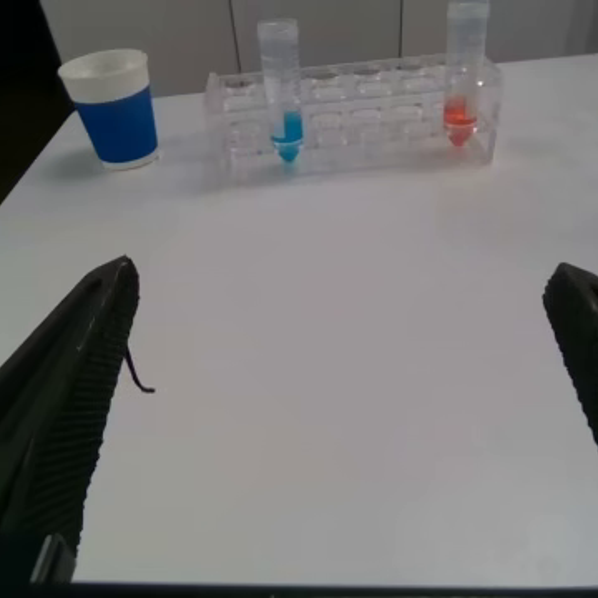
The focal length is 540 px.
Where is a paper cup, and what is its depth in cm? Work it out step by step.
Pixel: (110, 117)
Edge pixels: (101, 53), (115, 168)
Size in pixels = √((115 − 101)² + (168 − 53)²) = 116 px
True size ≈ 10.5 cm
Distance = focal length × true size ÷ size in pixels = 540 × 10.5 ÷ 116 = 48.9 cm
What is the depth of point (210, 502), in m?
0.244
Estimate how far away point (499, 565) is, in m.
0.211
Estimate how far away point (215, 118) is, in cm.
43.3
